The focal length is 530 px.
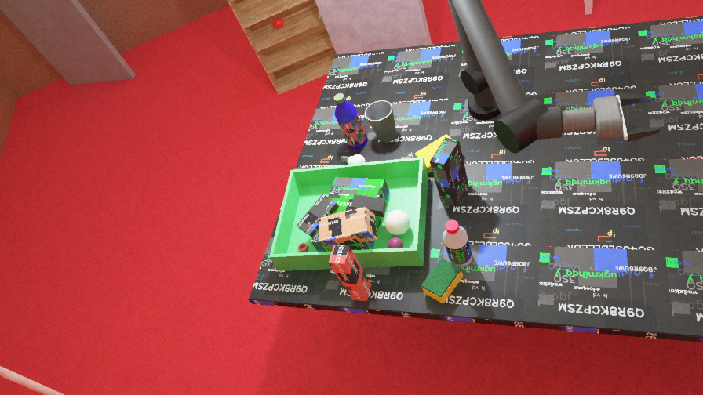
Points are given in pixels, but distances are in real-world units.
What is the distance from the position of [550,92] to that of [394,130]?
47.1 centimetres

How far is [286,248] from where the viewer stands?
1507mm

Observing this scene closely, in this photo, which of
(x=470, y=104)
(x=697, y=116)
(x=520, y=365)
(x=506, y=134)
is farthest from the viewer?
(x=520, y=365)

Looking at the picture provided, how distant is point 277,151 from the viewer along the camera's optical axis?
108.38 inches

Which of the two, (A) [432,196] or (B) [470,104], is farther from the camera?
(B) [470,104]

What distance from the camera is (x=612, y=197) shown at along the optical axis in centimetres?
130.9

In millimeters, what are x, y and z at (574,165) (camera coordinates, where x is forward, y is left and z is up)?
(1396, -583, 83)

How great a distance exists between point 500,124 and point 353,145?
2.221ft

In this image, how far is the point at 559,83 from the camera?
158.4cm

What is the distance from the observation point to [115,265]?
2610 millimetres

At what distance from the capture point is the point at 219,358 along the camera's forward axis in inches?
83.46

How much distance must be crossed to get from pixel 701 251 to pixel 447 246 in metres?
0.544

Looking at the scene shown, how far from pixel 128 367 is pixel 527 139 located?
1926 mm

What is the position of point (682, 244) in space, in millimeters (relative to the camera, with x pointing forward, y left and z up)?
(1188, -737, -104)

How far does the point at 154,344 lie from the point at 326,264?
4.005 ft

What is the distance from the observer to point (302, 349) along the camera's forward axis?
2033 mm

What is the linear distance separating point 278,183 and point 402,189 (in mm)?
1203

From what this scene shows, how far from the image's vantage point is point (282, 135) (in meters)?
2.820

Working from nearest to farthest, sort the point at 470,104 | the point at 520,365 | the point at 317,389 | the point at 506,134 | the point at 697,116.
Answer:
the point at 506,134
the point at 697,116
the point at 470,104
the point at 520,365
the point at 317,389

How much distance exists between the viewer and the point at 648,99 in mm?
1014

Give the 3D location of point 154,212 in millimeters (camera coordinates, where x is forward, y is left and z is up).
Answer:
(2756, 1018, -79)

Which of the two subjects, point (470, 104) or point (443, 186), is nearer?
point (443, 186)
